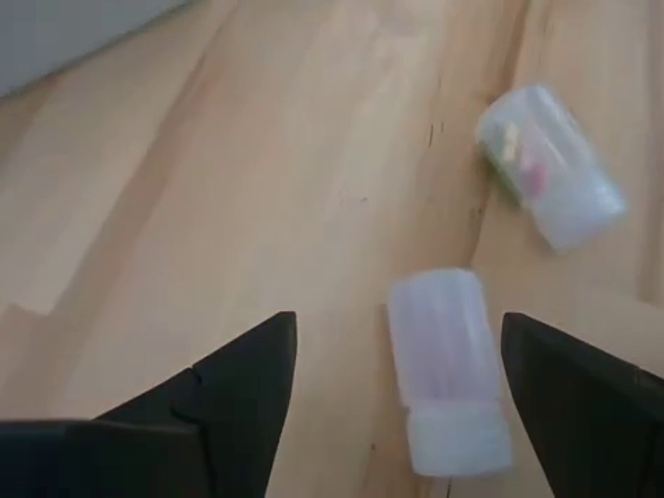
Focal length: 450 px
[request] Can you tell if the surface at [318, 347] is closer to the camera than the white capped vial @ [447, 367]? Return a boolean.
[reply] false
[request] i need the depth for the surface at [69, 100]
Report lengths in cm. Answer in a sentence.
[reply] Seen from the camera, the surface at [69, 100] lies at a depth of 18.9 cm.
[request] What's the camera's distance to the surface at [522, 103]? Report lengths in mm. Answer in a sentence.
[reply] The surface at [522, 103] lies at roughly 167 mm from the camera.
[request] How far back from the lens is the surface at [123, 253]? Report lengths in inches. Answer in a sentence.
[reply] From where the picture was taken, the surface at [123, 253] is about 6.6 in away.
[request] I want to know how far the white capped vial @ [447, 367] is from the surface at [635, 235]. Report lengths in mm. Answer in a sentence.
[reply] In the real scene, the white capped vial @ [447, 367] and the surface at [635, 235] are separated by 117 mm, point to point.
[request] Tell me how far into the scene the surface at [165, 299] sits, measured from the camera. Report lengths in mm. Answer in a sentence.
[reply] In camera coordinates, the surface at [165, 299] has a depth of 164 mm.
